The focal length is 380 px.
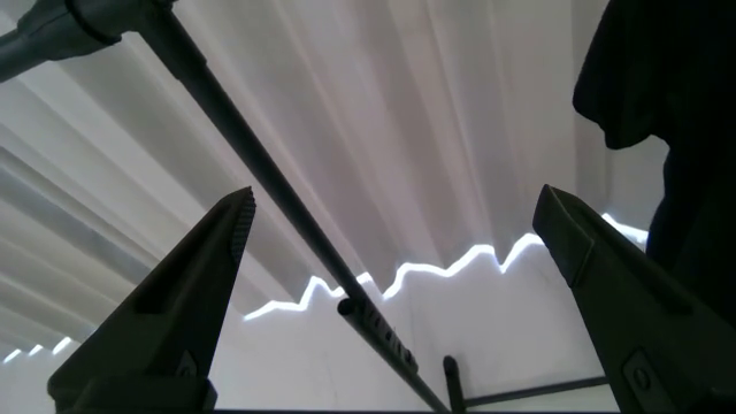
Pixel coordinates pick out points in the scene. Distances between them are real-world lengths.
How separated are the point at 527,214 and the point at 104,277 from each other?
1481 mm

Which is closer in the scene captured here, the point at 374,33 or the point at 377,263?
the point at 374,33

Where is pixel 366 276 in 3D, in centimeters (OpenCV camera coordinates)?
(0.2, 24.1, 134.6)

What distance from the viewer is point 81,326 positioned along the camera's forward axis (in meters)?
1.581

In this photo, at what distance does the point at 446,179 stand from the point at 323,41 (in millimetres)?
490

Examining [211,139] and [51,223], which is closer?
[211,139]

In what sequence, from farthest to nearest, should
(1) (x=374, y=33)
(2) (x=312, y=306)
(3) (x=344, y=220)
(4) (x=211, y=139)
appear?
(2) (x=312, y=306) > (3) (x=344, y=220) > (4) (x=211, y=139) > (1) (x=374, y=33)

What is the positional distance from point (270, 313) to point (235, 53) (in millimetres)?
982

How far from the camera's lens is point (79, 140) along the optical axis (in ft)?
2.954

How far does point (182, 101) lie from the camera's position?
84.1cm

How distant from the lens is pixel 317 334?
1296 mm

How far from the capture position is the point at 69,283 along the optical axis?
1370 millimetres

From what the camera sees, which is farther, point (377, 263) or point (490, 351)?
point (377, 263)

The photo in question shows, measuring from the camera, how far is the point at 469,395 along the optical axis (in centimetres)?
102.1

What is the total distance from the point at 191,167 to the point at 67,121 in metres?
0.282

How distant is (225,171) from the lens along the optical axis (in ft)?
3.289

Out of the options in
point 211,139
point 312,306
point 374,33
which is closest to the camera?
point 374,33

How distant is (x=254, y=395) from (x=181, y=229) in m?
0.602

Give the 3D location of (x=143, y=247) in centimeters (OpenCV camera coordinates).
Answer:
(-73.2, 12.5, 121.7)

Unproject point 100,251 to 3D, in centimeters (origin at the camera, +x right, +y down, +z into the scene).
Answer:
(-89.4, 14.0, 124.4)

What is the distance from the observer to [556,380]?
96.8 cm

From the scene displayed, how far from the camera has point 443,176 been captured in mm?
1020

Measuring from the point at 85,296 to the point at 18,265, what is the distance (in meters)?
0.238
